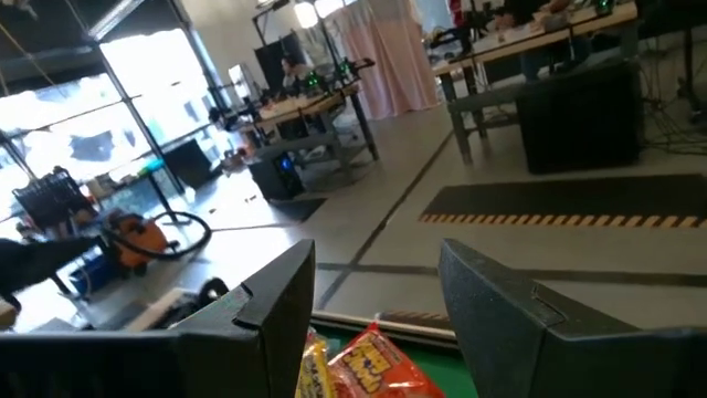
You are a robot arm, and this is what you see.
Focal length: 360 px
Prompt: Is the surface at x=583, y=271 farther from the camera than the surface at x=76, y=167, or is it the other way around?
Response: The surface at x=76, y=167.

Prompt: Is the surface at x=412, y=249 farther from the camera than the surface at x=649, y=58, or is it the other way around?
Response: The surface at x=649, y=58.

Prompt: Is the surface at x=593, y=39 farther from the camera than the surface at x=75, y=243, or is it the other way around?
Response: The surface at x=593, y=39.

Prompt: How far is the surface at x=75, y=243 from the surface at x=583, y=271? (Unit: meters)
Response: Roughly 1.79 m.

